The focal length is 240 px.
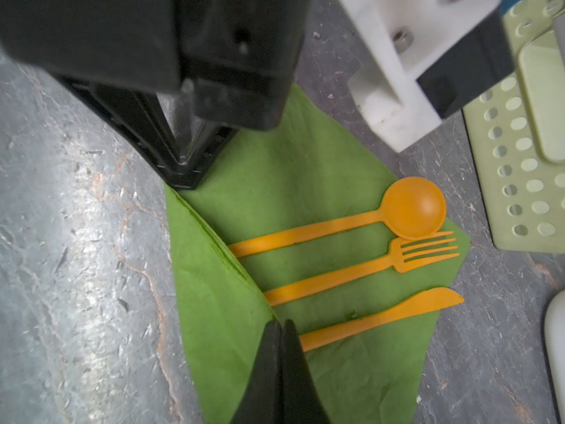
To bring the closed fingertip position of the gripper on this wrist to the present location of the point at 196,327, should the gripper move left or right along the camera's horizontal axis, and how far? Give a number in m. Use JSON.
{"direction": "left", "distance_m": 0.042}

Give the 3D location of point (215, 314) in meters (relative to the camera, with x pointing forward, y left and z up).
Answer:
(0.126, 0.035, -0.050)

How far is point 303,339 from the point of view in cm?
13.9

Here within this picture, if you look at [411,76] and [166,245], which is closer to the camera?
[411,76]

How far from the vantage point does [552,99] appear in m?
0.16

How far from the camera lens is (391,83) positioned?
0.250 feet

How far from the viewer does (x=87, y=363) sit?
11.1 centimetres

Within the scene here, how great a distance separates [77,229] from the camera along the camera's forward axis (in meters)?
0.12

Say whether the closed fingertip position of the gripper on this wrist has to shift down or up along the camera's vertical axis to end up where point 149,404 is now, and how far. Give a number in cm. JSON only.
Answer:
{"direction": "down", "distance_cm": 3.9}

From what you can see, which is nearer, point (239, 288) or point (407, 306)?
point (239, 288)

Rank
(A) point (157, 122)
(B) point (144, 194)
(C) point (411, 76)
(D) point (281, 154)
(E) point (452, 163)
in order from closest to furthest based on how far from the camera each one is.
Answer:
(C) point (411, 76)
(A) point (157, 122)
(B) point (144, 194)
(D) point (281, 154)
(E) point (452, 163)

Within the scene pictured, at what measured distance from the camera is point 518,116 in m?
0.17

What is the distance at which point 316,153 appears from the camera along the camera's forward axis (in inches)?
6.21

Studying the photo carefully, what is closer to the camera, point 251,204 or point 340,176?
point 251,204

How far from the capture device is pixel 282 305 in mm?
138

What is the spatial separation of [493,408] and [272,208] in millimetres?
217

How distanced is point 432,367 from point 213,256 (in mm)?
168

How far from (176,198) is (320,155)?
0.303 feet

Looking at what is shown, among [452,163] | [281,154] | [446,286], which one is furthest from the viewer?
[452,163]

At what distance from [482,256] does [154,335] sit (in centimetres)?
24.4

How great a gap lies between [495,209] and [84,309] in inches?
11.25

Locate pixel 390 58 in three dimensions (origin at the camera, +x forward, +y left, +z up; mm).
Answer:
(69, -32, 43)

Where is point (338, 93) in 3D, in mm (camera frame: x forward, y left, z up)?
(175, -42, 83)

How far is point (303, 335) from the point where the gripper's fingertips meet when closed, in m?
0.05

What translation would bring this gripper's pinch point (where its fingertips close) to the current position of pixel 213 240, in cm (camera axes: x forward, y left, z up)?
(3.1, 3.5, 3.3)

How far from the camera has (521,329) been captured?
0.20 metres
